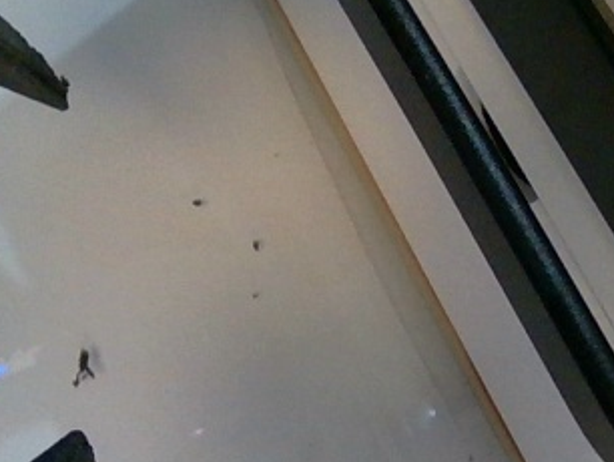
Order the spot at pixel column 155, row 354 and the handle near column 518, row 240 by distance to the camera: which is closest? the handle near column 518, row 240
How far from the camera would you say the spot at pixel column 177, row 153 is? about 12.5 inches
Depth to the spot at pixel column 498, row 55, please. about 6.9 inches
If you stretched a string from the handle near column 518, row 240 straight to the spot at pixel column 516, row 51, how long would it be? about 1.9 inches
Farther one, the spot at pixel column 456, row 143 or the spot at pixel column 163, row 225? the spot at pixel column 163, row 225
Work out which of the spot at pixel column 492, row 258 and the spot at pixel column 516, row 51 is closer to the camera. the spot at pixel column 492, row 258
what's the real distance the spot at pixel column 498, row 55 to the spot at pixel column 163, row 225 about 6.6 inches
